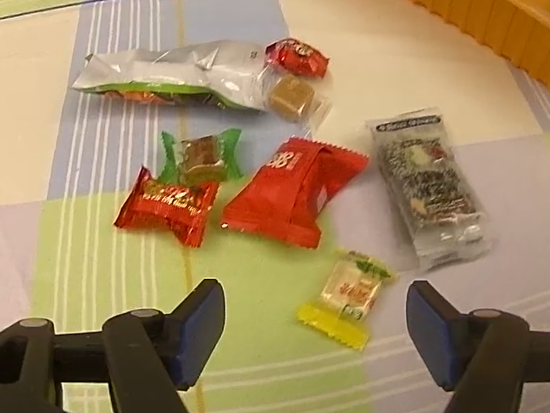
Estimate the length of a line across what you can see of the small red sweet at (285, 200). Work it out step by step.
True size ≈ 5.2 cm
Edges: (265, 235), (321, 143)
Size in pixels = sqrt((321 - 265)^2 + (235 - 143)^2) = 108 px
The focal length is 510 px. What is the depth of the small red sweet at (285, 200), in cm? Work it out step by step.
Distance from the camera = focal length * true size / size in pixels = 510 * 5.2 / 108 = 24.6 cm
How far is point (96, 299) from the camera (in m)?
0.22
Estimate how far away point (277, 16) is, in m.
0.35
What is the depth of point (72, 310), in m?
0.21
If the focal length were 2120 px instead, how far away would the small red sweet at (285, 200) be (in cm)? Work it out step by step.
Distance from the camera = focal length * true size / size in pixels = 2120 * 5.2 / 108 = 102.1 cm
